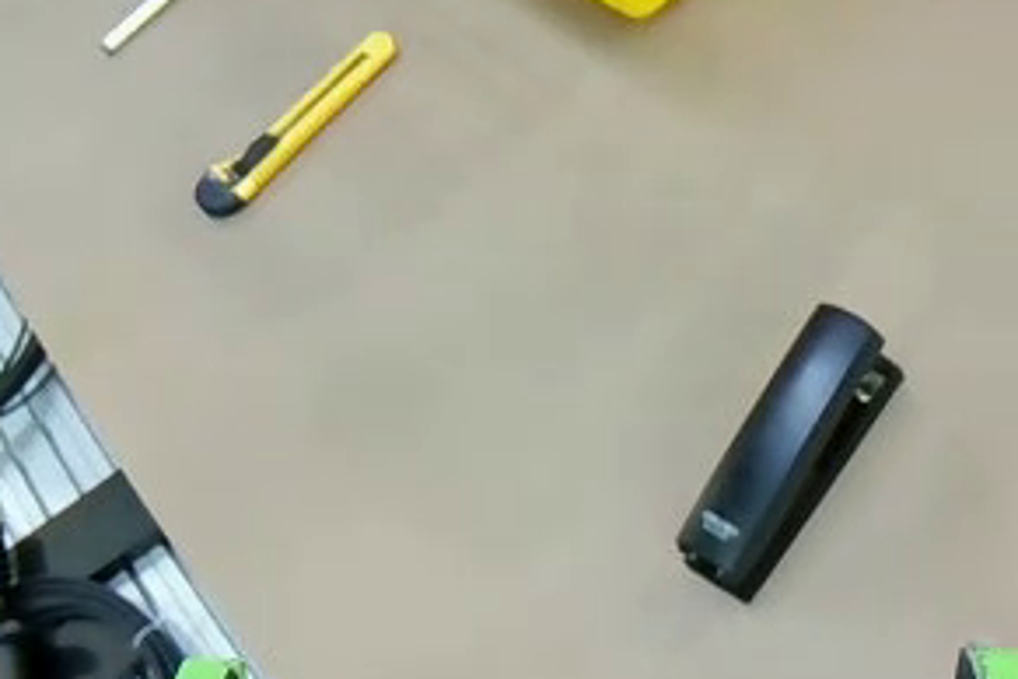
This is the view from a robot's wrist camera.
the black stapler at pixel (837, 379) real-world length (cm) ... 11.5
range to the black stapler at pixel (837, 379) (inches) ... 19.0
